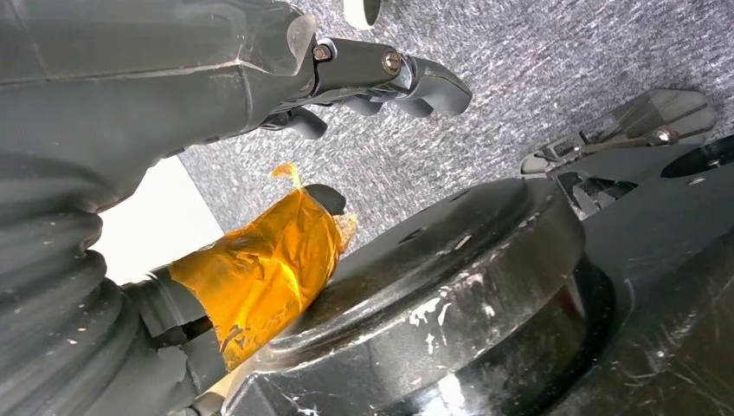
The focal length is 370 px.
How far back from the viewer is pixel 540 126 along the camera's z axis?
0.610 meters

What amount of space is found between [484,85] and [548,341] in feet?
2.026

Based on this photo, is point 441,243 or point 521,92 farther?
point 521,92

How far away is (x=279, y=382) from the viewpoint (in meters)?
0.101

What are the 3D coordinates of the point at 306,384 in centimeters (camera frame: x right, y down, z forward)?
(-1.6, 4.4, 9.4)

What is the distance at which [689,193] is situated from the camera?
0.162 m

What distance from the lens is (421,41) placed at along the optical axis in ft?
2.200

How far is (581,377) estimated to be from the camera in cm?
8.9

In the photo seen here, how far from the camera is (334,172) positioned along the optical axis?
0.917 metres

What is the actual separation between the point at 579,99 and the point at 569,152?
3.16 inches

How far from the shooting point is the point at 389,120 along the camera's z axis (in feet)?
2.529

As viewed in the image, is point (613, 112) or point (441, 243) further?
point (613, 112)

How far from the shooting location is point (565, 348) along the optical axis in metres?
0.092

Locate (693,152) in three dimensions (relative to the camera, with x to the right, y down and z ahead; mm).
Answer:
(190, -35, 216)

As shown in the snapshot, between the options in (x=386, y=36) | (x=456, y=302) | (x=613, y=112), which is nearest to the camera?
(x=456, y=302)

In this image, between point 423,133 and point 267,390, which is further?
point 423,133

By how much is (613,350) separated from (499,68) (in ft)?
1.986

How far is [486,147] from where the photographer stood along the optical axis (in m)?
0.675

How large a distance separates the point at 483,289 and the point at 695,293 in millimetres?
65

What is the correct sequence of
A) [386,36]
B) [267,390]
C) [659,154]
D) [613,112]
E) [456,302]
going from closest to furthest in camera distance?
[456,302] → [267,390] → [659,154] → [613,112] → [386,36]

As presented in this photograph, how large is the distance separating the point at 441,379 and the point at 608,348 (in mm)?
45

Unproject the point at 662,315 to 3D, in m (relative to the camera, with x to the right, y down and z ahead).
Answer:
(0.077, 0.027, 0.097)

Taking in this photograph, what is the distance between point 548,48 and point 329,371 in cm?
61.9
